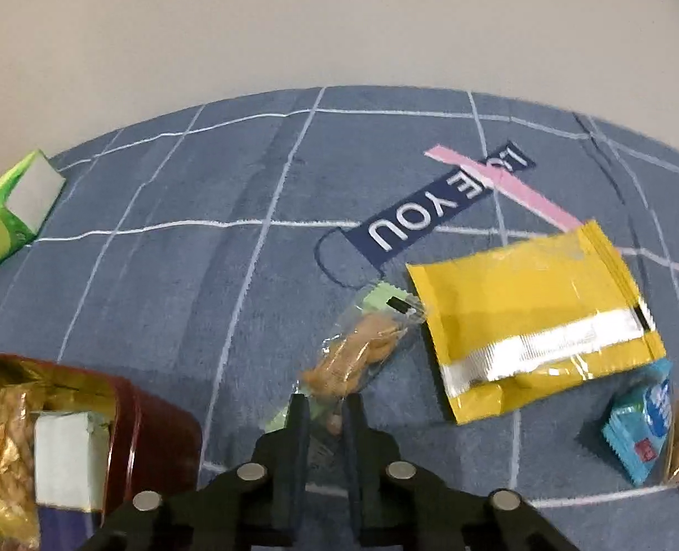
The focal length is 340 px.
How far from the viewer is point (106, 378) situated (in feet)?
0.29

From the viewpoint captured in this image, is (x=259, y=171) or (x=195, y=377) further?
(x=259, y=171)

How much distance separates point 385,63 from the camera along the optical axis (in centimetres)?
25.6

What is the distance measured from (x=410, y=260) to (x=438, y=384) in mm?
60

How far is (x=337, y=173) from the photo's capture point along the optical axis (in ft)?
0.67

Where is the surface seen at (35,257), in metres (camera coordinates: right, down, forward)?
(-0.276, -0.028, 0.221)

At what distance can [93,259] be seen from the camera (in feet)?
0.65

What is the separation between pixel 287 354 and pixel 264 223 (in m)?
0.08

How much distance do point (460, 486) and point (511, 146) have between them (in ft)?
0.69

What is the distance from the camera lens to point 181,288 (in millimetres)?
169

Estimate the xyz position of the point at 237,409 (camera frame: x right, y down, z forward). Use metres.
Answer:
(-0.042, 0.054, 0.128)

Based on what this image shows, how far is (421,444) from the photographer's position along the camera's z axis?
0.368 ft

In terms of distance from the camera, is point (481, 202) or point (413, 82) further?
point (413, 82)

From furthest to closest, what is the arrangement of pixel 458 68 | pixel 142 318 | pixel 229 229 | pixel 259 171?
pixel 458 68
pixel 259 171
pixel 229 229
pixel 142 318

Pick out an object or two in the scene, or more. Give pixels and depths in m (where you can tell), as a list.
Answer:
- bench (217,286): 0.166 m
- clear wrapped snack (356,355)

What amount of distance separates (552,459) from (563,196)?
15.1 cm

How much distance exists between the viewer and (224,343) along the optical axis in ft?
0.48

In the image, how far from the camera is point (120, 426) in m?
0.08
